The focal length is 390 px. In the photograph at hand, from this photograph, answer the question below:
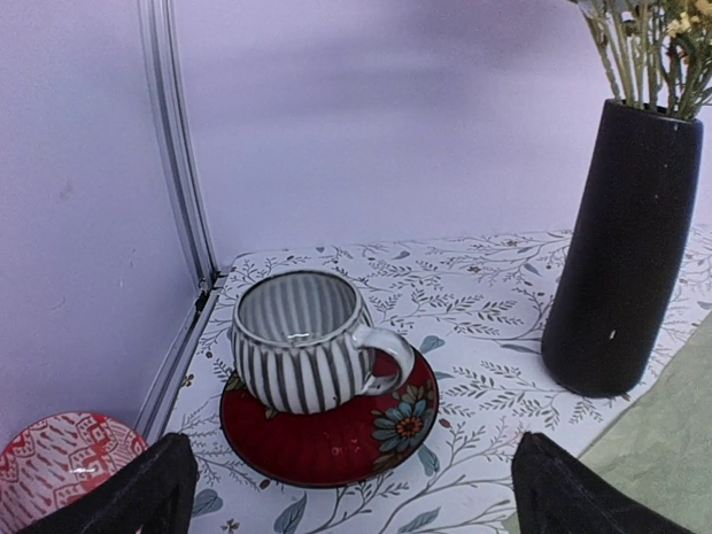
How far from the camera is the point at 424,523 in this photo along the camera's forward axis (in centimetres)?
19.5

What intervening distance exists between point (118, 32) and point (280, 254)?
0.335m

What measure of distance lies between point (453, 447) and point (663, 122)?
0.799 feet

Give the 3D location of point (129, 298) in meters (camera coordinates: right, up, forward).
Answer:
(-0.222, -0.031, 0.339)

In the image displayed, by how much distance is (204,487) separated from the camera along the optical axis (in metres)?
0.220

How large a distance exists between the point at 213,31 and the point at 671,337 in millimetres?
596

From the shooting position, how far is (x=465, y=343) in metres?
0.334

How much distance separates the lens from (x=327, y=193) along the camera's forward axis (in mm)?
481

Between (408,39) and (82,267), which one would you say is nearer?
(82,267)

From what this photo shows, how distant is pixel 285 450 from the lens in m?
0.235

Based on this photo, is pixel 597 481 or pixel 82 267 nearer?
pixel 597 481

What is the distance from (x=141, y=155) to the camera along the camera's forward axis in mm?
370

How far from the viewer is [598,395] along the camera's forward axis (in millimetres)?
254

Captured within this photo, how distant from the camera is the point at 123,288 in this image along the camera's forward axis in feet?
1.086

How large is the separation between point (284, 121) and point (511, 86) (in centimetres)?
28.0

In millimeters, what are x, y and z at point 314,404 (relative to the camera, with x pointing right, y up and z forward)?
(-27, -89, 240)

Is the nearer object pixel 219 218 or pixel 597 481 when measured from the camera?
pixel 597 481

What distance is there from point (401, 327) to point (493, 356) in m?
0.090

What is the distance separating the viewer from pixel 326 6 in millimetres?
370

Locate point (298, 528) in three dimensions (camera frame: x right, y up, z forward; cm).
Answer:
(-3.4, -15.6, 19.6)

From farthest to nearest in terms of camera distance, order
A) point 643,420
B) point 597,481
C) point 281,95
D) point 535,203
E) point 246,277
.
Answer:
point 535,203
point 246,277
point 281,95
point 643,420
point 597,481

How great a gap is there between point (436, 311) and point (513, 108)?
0.892 ft

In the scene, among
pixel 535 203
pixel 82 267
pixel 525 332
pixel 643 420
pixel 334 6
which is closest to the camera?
pixel 643 420
